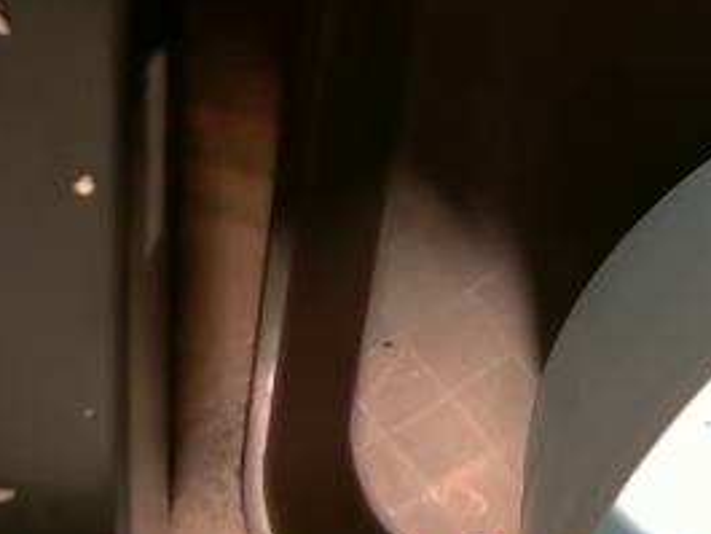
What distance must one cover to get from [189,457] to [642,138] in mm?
87

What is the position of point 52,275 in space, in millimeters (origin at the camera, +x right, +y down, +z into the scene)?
(-42, 1, 134)

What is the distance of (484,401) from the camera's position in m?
0.135

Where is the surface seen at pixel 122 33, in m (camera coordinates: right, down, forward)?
(-0.030, -0.031, 0.122)

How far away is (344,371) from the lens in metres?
0.134

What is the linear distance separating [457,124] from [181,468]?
2.82 inches

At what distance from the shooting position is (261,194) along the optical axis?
129 mm

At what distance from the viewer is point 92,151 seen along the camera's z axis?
12.8 centimetres

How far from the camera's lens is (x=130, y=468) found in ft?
0.468

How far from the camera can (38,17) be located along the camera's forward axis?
12.2 cm

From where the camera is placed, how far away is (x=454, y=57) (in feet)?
0.388

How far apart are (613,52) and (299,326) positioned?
5.9 centimetres

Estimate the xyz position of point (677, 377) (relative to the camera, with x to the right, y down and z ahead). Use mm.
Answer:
(26, 9, 66)

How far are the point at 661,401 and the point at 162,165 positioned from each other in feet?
0.275

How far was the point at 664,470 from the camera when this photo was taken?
0.389ft

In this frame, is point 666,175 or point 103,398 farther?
point 103,398

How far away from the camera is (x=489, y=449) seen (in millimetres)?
138

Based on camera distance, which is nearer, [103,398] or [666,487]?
[666,487]

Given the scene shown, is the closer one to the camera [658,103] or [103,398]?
[658,103]

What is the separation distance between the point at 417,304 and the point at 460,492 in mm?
34
